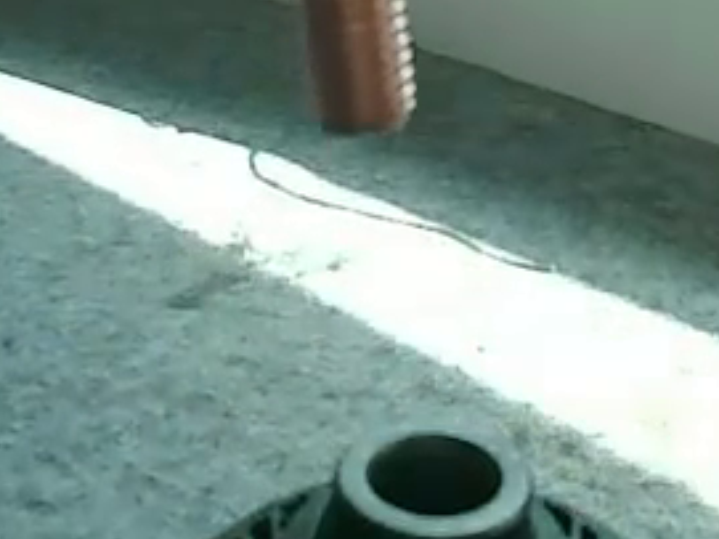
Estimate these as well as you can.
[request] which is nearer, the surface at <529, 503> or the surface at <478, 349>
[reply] the surface at <529, 503>
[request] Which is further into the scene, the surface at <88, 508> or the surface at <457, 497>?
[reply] the surface at <88, 508>
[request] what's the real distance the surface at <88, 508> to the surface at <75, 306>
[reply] 9.2 cm
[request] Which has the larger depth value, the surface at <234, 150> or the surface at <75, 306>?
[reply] the surface at <234, 150>
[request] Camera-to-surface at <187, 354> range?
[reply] 36.2 cm
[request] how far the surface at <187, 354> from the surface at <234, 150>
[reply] 13.4 cm
